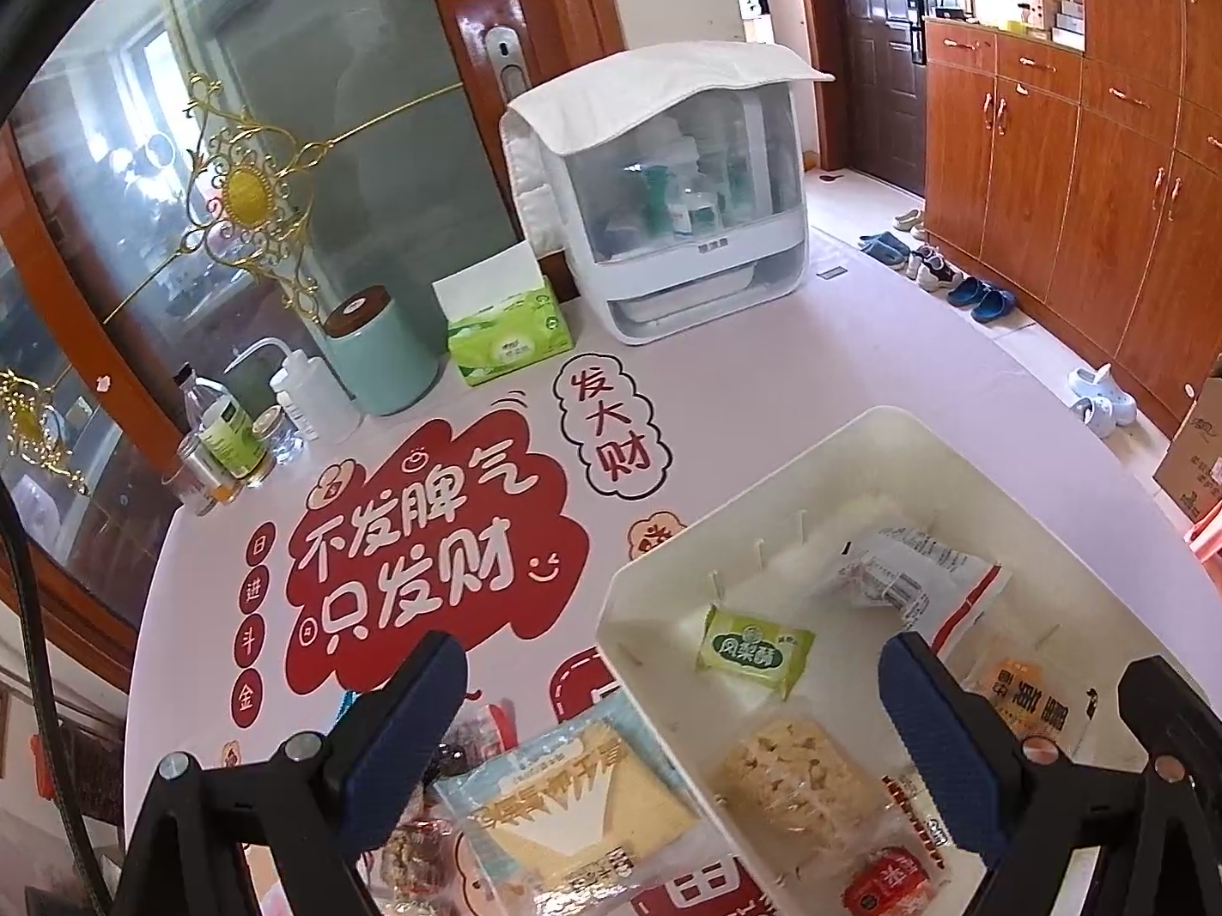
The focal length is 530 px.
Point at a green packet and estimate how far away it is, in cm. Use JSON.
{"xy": [755, 651], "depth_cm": 31.5}
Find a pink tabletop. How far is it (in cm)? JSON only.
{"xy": [755, 374], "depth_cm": 50.2}
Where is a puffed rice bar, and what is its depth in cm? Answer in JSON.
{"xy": [793, 778], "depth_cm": 24.8}
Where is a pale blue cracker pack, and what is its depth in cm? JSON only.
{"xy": [575, 821], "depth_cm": 25.4}
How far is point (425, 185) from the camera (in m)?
0.512
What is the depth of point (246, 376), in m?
0.534
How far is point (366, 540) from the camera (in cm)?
46.1
